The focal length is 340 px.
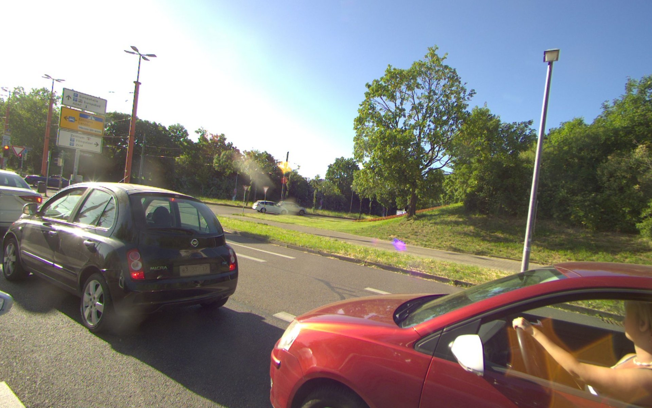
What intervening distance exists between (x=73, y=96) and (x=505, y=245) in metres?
25.2

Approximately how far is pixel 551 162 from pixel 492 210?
13.0ft

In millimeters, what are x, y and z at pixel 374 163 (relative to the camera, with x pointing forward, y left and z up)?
(20572, -2902, 2960)

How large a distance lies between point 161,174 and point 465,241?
66.3m

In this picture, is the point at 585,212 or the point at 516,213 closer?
the point at 585,212

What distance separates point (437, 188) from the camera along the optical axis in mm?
20767

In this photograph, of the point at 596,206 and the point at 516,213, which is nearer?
the point at 596,206

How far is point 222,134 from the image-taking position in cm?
7763

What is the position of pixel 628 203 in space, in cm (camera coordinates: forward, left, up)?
(1599, -1437, 43)

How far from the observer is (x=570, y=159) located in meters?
20.5

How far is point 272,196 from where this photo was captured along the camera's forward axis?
261 ft

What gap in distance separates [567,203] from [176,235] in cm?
2040

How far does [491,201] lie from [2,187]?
21663mm

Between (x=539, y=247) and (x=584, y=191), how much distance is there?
5.25 m

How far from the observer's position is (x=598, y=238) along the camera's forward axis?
15908mm

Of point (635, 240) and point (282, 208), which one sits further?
point (282, 208)

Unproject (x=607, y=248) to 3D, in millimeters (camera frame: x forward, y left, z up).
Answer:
(15037, -12572, -1511)

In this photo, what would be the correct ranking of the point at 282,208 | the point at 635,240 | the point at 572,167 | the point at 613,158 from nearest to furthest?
1. the point at 635,240
2. the point at 613,158
3. the point at 572,167
4. the point at 282,208

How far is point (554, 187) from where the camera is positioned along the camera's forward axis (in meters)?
18.8

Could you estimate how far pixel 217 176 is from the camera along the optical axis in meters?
76.7

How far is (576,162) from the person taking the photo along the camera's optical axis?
1978 centimetres

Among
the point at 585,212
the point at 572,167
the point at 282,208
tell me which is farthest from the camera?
the point at 282,208

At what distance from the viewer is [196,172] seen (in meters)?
74.6
